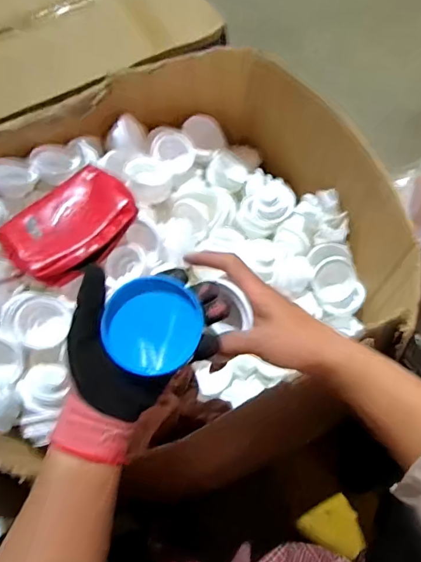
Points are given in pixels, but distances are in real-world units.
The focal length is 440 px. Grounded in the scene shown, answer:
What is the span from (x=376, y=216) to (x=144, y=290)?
1.388ft

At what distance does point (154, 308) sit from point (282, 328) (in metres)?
0.106

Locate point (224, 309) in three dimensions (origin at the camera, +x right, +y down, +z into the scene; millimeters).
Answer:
(13, 24, 365)

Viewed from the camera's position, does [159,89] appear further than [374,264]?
Yes

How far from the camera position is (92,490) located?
346mm

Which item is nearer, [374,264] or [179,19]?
[374,264]

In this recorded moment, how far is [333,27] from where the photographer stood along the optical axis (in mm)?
1415

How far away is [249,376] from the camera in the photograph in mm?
665

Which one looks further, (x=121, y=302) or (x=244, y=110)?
(x=244, y=110)

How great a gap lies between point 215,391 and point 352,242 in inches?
13.13

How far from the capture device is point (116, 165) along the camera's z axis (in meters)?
0.742

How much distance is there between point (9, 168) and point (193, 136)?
12.02 inches

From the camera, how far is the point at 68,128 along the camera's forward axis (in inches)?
28.88

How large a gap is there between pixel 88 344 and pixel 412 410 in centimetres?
26.4

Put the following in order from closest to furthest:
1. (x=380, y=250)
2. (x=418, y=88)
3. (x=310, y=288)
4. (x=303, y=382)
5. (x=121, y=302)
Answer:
(x=121, y=302) < (x=303, y=382) < (x=380, y=250) < (x=310, y=288) < (x=418, y=88)

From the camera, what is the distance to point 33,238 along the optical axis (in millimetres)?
637

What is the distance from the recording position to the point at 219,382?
0.637m

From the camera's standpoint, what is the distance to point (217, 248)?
75.8 centimetres

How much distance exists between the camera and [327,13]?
4.608ft

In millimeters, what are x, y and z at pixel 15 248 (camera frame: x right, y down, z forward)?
(-268, -44, 637)

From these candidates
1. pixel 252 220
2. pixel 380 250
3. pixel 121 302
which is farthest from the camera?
pixel 252 220

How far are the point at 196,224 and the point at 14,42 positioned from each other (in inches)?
18.60

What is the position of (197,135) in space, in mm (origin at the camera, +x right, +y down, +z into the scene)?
(-21, -258, 804)
